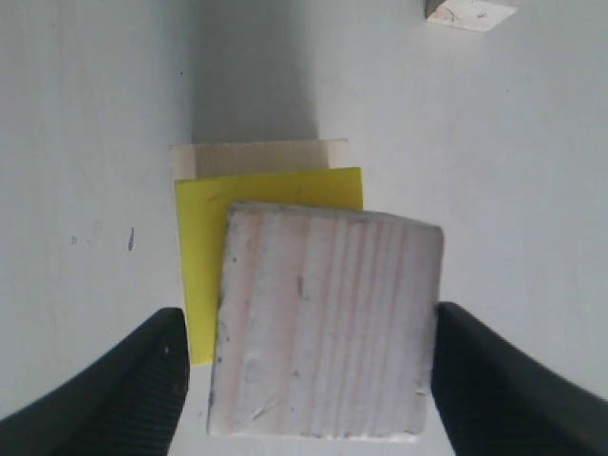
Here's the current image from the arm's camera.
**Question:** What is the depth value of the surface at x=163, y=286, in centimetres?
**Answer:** Close to 28.8 cm.

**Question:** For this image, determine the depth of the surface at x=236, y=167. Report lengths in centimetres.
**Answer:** That's 20.7 cm.

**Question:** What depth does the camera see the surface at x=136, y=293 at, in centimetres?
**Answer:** Somewhere near 28.7 cm.

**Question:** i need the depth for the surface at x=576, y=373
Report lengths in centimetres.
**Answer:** 31.7 cm from the camera.

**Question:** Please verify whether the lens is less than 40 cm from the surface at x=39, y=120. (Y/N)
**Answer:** Y

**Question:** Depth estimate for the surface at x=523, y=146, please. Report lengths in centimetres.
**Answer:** The surface at x=523, y=146 sits about 30.6 cm away.

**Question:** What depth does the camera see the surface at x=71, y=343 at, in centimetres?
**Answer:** About 28.4 cm.

